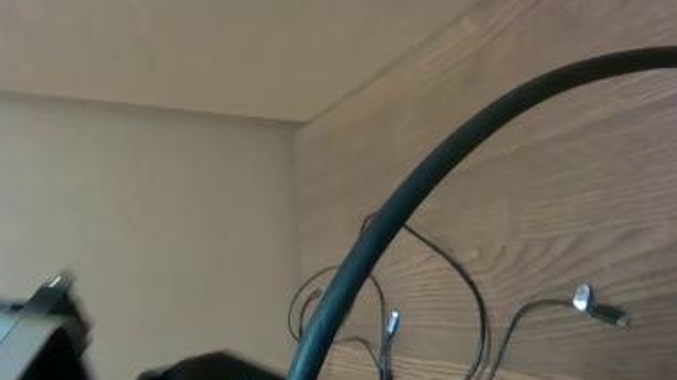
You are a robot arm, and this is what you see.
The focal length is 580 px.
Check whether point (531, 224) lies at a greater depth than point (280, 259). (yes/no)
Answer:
No
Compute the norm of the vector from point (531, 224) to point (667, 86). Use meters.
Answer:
0.163
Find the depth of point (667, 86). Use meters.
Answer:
0.445
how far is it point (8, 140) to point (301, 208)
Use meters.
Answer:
0.482
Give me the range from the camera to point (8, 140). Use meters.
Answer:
0.857
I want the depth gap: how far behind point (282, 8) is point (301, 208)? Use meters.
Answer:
0.392
